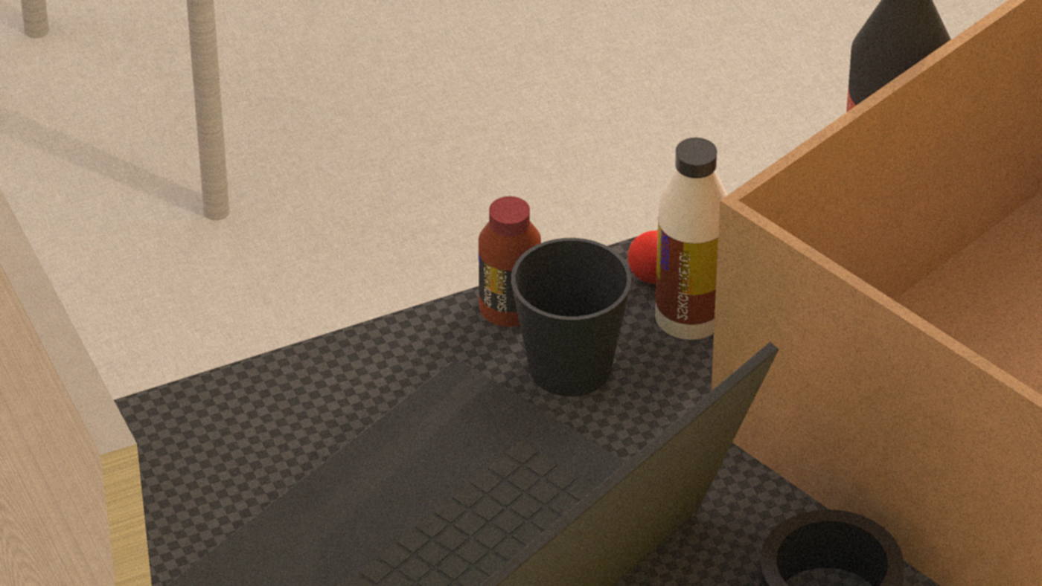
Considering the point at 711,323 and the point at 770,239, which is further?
the point at 711,323

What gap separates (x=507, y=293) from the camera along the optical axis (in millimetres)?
2782

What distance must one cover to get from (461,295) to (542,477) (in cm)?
20.9

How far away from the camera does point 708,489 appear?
263.8cm

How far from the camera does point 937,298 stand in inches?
111.13

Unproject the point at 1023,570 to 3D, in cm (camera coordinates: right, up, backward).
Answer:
(33.7, -18.6, -253.7)

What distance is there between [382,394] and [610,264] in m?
0.192

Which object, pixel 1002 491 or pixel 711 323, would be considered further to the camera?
pixel 711 323

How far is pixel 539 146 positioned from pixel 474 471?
150.4 centimetres

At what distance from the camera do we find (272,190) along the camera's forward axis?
410.5 cm

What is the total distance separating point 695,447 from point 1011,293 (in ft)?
1.373

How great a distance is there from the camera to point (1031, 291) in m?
2.828

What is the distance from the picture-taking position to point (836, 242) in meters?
2.710

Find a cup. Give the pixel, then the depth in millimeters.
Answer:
[571, 312], 2778 millimeters

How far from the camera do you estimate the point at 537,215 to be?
4075 mm

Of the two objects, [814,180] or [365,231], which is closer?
[814,180]

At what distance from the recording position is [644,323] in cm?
280.8

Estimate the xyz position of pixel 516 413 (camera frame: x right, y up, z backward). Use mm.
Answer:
(-3, -87, -2724)
